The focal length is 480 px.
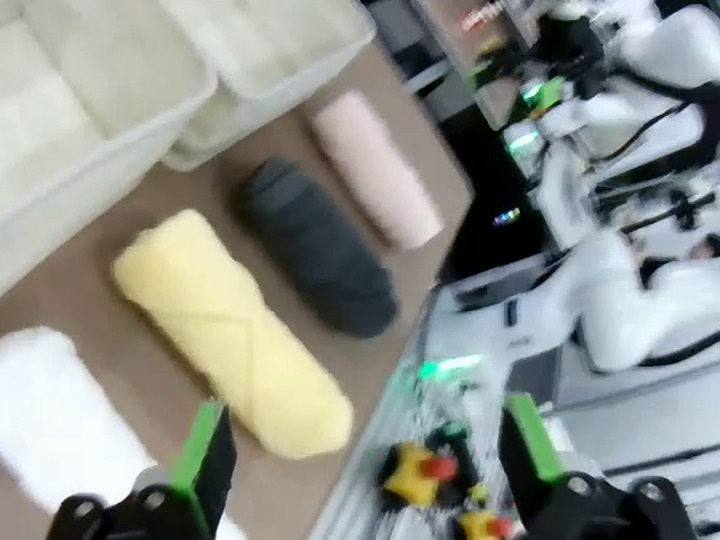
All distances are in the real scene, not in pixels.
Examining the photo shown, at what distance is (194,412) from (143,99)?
253 millimetres

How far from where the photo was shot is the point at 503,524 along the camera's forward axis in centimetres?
75.8

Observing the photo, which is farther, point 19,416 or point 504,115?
point 504,115

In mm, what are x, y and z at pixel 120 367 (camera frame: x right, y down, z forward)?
(-179, 72, 326)

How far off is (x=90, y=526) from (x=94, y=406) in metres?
0.194

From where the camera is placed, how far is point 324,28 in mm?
555

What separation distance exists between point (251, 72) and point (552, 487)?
56.2 centimetres

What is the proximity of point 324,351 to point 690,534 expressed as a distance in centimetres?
44.2

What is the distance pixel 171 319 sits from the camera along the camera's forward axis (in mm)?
328

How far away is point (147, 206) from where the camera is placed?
0.390 meters

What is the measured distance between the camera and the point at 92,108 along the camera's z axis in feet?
1.173

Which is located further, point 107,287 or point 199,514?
point 107,287

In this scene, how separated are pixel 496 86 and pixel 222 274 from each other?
1884 mm

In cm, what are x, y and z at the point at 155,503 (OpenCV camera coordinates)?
(-4.3, 4.9, 8.7)

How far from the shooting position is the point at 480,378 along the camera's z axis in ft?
2.910

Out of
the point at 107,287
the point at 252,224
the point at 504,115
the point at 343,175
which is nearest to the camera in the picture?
the point at 107,287

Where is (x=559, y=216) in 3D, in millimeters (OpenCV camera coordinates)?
(884, -238, 2014)

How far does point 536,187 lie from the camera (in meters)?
1.859

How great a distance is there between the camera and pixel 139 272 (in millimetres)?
314

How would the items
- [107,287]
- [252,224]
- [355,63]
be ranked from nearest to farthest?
1. [107,287]
2. [252,224]
3. [355,63]

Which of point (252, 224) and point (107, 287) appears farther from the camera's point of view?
point (252, 224)

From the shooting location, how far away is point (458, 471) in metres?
0.794

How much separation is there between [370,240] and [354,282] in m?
0.162
